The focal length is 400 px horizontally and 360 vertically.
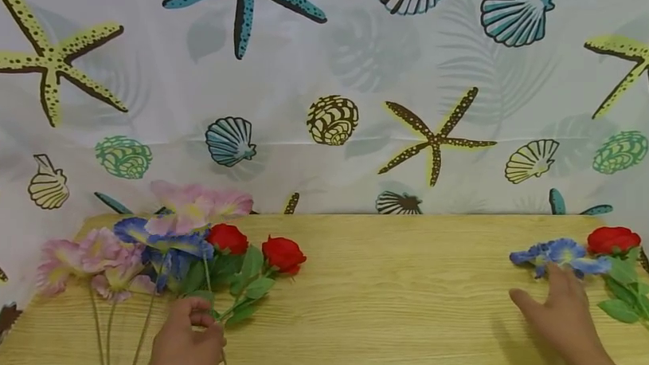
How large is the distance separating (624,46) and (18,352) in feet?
3.16

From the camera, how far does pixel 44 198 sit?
640mm

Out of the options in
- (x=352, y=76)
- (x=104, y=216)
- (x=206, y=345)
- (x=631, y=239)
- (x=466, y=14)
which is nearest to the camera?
(x=206, y=345)

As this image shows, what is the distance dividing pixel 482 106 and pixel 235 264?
1.579ft

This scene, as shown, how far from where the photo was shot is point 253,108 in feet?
2.03

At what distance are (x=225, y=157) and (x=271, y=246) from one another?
0.608ft

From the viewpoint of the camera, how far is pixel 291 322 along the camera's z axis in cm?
58.4

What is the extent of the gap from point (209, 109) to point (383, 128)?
0.904ft

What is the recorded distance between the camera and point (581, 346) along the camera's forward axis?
0.43 m

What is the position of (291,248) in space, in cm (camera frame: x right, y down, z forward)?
(-5.2, 11.6, 63.3)

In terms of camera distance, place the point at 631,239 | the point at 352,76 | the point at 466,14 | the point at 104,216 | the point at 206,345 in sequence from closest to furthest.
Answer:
the point at 206,345
the point at 466,14
the point at 352,76
the point at 631,239
the point at 104,216

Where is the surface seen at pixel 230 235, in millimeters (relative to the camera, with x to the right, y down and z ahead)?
(-153, 96, 660)

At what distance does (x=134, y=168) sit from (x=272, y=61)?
318mm

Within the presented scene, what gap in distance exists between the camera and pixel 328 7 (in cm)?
51.6

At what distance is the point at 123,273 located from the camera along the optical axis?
23.88 inches

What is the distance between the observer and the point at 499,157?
68.3cm

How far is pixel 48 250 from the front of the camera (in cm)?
62.8

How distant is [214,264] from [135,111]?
0.29m

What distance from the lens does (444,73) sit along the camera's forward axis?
0.58 metres

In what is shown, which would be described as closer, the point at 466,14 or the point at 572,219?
the point at 466,14

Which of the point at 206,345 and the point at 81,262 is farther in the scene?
the point at 81,262

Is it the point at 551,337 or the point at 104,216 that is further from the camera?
the point at 104,216

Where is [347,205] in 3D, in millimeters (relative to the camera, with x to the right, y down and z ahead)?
(44, 48, 769)
